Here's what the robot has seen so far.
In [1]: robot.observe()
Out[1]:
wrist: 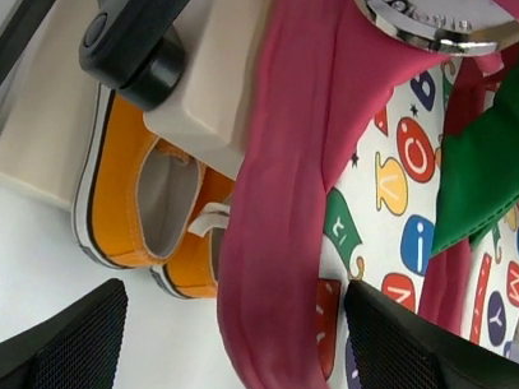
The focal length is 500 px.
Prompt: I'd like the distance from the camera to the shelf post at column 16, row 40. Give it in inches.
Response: It's roughly 10.8 inches from the lens.

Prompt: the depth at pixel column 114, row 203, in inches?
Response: The camera is 12.3 inches from pixel column 114, row 203.

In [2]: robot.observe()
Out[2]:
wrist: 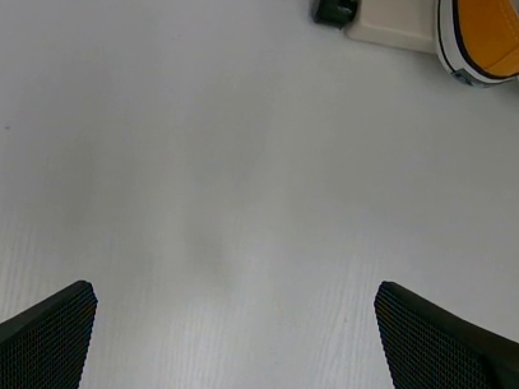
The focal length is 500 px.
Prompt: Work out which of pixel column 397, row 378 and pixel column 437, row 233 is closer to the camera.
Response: Pixel column 397, row 378 sits closer.

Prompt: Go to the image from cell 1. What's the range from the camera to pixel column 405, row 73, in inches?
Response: Close to 6.0 inches.

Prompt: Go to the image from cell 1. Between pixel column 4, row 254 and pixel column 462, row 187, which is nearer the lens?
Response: Pixel column 462, row 187 is nearer the lens.

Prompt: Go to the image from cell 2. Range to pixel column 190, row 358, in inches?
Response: That's 13.8 inches.

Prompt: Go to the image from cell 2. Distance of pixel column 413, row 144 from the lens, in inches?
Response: Roughly 15.6 inches from the viewpoint.

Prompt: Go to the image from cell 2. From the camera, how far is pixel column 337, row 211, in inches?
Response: Looks like 14.9 inches.

